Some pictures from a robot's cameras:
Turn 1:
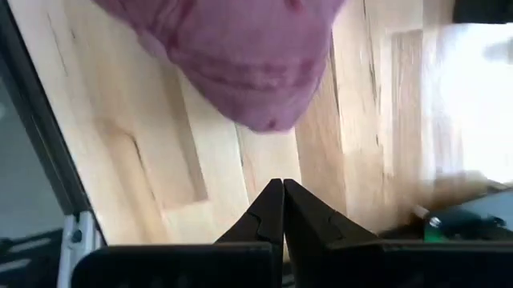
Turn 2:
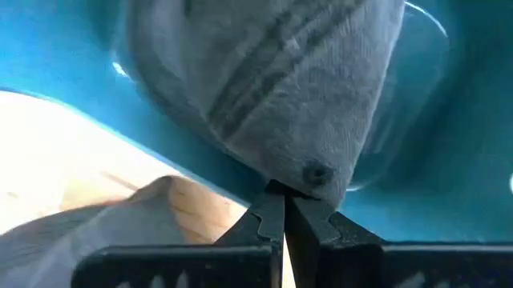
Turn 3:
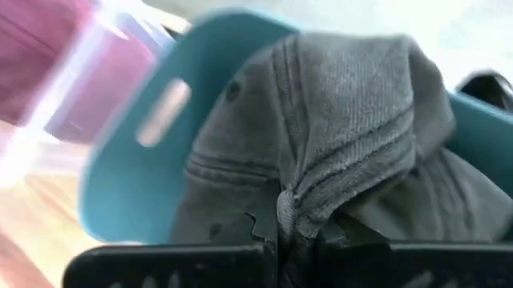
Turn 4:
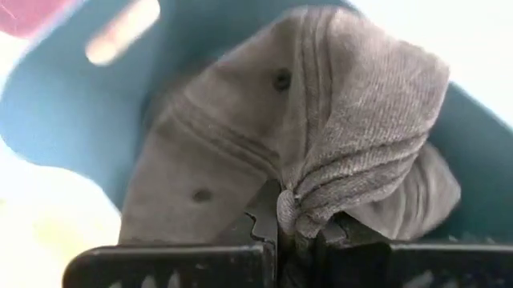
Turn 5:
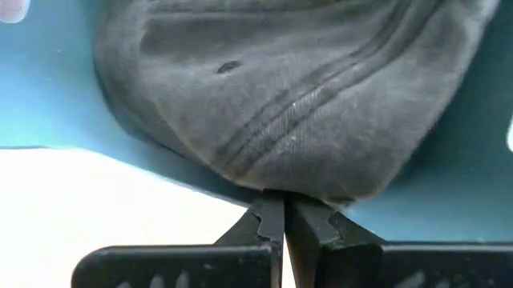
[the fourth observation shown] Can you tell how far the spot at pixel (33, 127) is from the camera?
approx. 0.152m
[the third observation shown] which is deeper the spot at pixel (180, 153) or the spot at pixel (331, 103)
the spot at pixel (180, 153)
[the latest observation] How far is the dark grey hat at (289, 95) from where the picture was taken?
approx. 0.099m
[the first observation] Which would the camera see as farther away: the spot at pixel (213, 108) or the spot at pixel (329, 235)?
the spot at pixel (213, 108)
